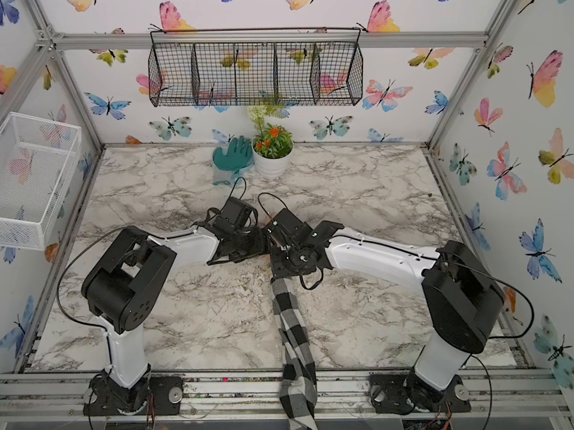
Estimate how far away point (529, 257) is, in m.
0.84
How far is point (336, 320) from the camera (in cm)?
85.9
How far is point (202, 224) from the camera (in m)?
0.74
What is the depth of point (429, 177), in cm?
114.9
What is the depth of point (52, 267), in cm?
99.7
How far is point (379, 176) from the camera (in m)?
1.15
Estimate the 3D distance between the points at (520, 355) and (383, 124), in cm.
72.7
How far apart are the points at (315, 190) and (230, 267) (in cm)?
37.5
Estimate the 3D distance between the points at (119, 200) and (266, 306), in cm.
55.5
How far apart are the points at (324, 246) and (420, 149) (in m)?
0.81
